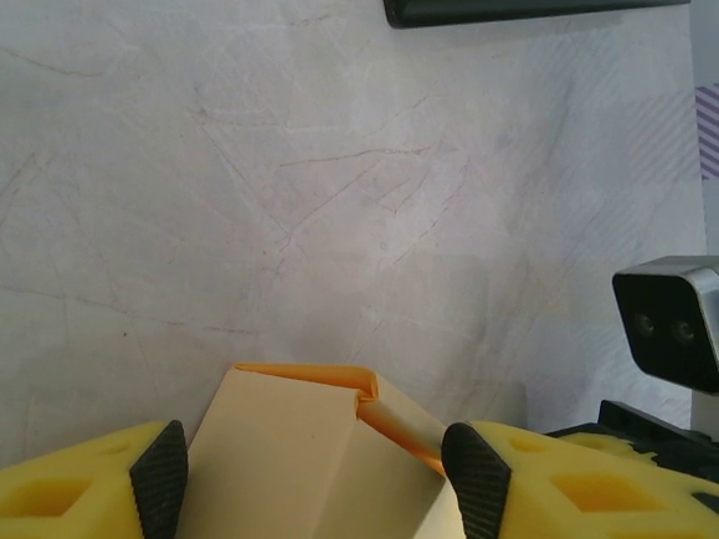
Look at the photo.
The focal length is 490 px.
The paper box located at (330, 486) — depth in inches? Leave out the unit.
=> 3.2
